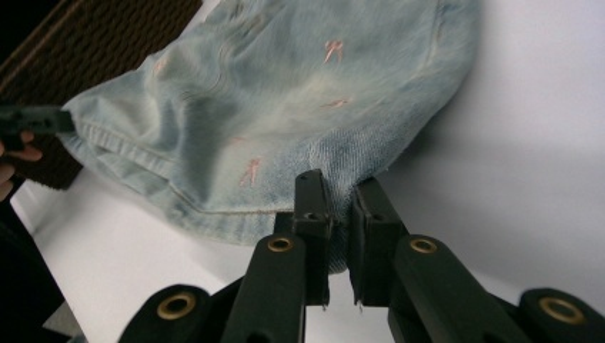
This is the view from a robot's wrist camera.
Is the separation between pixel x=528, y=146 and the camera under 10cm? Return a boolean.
False
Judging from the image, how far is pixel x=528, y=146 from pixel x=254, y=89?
Somewhere around 18.9cm.
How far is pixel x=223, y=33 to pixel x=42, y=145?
Approximately 31.5cm.
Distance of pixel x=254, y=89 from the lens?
Depth: 25.2cm.
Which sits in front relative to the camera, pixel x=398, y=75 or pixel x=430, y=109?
Pixel x=430, y=109 is closer to the camera.
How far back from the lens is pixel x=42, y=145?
I'd say 40.8cm.
